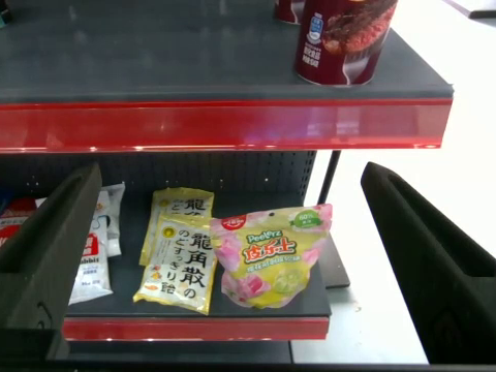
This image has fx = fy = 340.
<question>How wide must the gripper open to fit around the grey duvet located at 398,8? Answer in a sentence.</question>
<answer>No grey duvet in view, so I can't say.</answer>
<question>Point to a maroon can, then give the depth in centimeters.</question>
<answer>344,37, 24.7 cm</answer>
<question>Any idea how wide the yellow bag located at 179,257 is? Tell me briefly.</question>
<answer>11.6 cm, roughly.</answer>
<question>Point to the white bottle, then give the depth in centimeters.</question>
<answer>I don't see any white bottle in this image.</answer>
